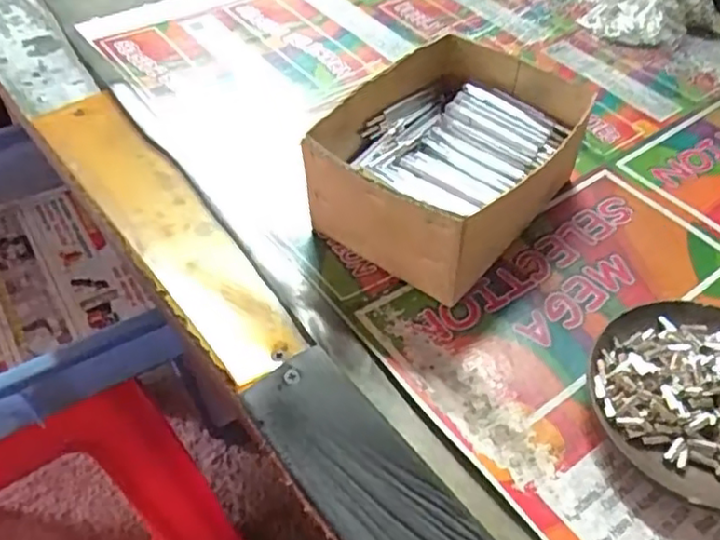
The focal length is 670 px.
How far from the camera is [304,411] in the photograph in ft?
1.085

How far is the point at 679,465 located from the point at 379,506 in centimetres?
14.1

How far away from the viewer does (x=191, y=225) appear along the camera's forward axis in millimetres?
421

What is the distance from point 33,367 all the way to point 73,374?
3.5 cm

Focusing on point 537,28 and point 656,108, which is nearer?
point 656,108

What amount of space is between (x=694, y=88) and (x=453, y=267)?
306mm

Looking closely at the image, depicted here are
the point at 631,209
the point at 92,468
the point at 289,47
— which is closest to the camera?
the point at 631,209

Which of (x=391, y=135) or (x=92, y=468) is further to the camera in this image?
(x=92, y=468)

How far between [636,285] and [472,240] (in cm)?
11.8

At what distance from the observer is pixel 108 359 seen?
50.0 centimetres

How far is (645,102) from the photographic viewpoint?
50.9 cm

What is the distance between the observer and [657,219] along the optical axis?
0.423m

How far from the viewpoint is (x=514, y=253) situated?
0.404 m

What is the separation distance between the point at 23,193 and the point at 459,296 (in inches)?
19.05

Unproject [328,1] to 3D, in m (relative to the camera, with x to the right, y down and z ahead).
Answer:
(-0.028, -0.244, 0.610)

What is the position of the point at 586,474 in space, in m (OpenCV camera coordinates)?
(0.108, 0.097, 0.313)

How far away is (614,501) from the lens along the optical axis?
11.99 inches

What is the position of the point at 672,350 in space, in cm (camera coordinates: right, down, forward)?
(16.0, 4.1, 33.4)

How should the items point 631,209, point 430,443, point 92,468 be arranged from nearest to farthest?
point 430,443 → point 631,209 → point 92,468

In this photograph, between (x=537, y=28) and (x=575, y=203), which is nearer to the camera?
(x=575, y=203)

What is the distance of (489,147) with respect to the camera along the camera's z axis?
0.425 metres

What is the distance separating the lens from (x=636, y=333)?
0.345 m

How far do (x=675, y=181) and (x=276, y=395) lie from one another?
12.25 inches
